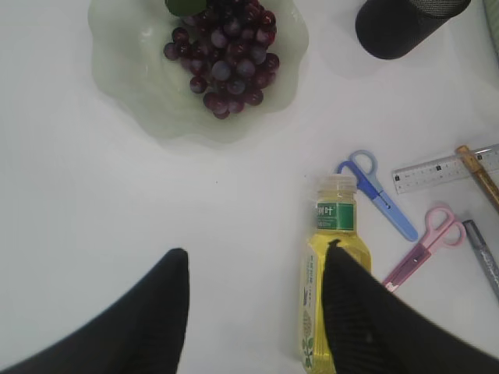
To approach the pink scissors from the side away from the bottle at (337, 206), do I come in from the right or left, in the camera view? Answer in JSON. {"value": "right"}
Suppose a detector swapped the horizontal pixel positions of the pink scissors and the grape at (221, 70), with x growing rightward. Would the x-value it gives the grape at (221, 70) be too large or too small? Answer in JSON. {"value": "too large"}
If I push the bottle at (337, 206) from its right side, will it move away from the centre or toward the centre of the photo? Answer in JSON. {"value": "toward the centre"}
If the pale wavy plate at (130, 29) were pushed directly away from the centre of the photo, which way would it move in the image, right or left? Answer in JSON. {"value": "left"}
